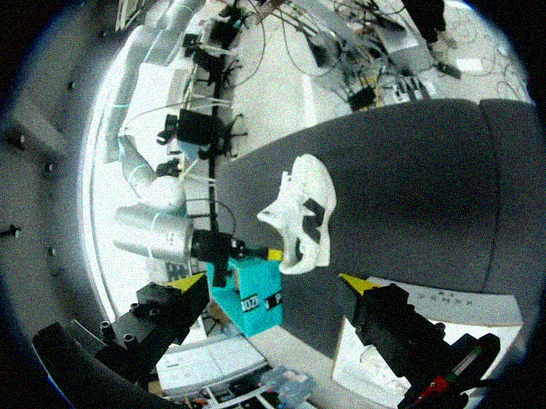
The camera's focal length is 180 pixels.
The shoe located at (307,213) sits 0.400 m from the camera.
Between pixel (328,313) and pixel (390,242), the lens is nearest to pixel (390,242).
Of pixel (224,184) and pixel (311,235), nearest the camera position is pixel (311,235).
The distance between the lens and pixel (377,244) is 0.328 m.
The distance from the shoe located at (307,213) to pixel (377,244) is 0.170 m.
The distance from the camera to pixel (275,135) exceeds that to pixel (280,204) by 1.384 m.
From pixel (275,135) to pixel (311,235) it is 1.628 m.
